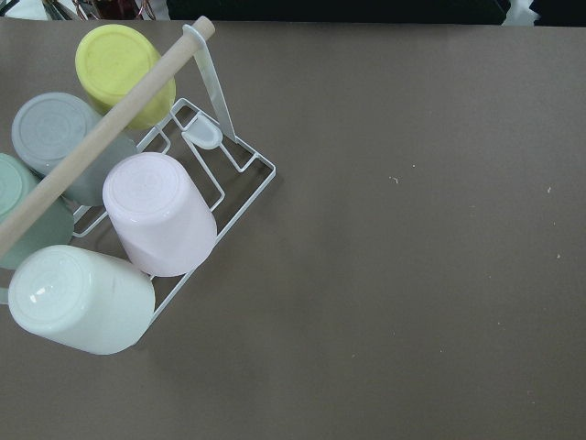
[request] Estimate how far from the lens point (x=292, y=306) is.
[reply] The depth is 16.6 inches.
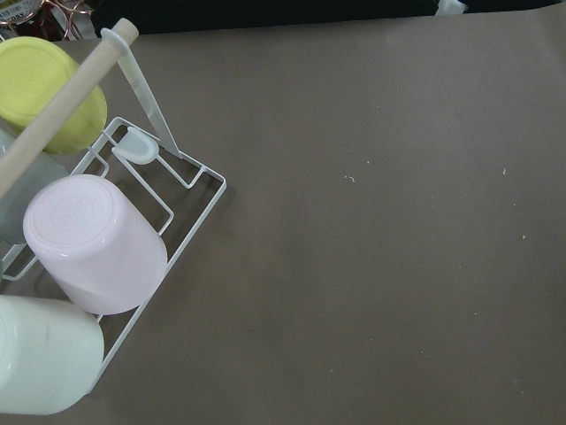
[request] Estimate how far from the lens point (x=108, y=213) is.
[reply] The depth is 9.3 inches.
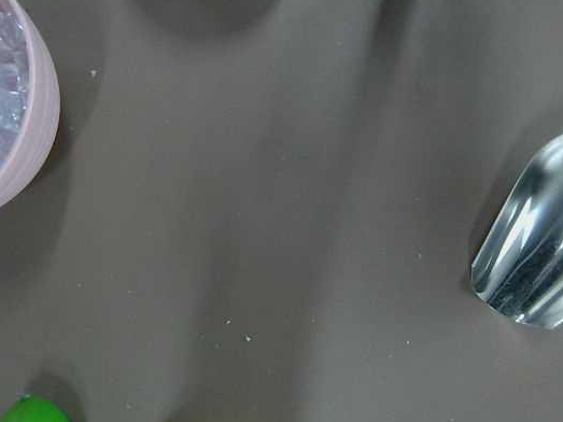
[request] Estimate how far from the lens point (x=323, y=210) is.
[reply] The depth is 15.0 inches.
